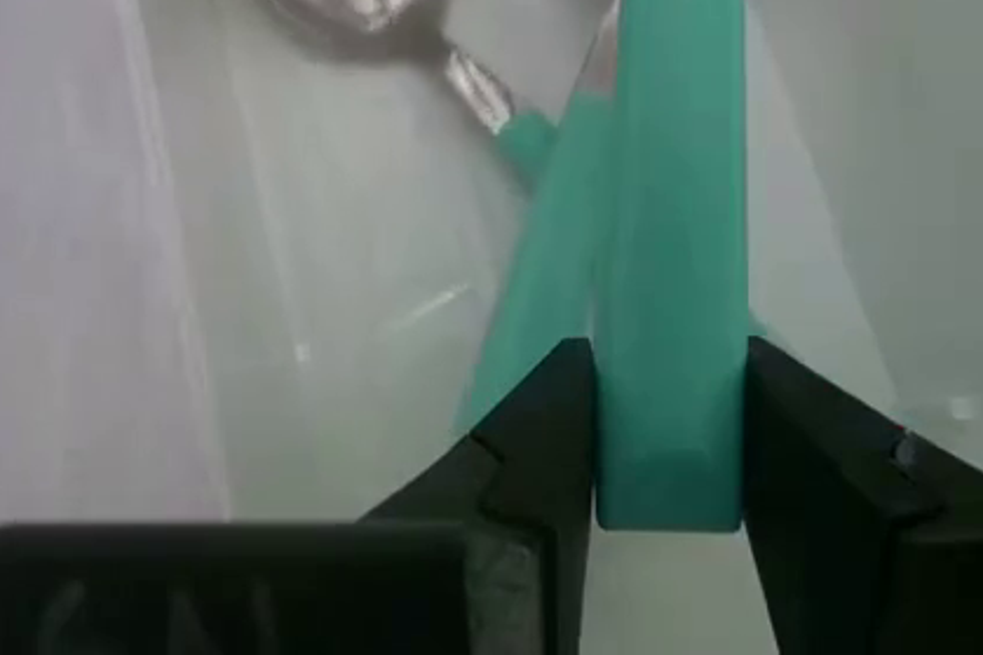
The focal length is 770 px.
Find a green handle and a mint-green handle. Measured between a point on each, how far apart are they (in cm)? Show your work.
Green handle: pixel (524, 139), depth ≈ 17.2 cm
Mint-green handle: pixel (669, 322), depth ≈ 9.3 cm
Difference in the image plane ≈ 4.0 cm
Depth difference = 17.2 − 9.3 = 7.9 cm
Straight-line distance = √(difference in the image plane² + depth difference²) = √(4.0² + 7.9²) = 8.9 cm
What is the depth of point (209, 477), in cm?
14.6
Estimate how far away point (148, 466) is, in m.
0.14
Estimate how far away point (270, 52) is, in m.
0.17
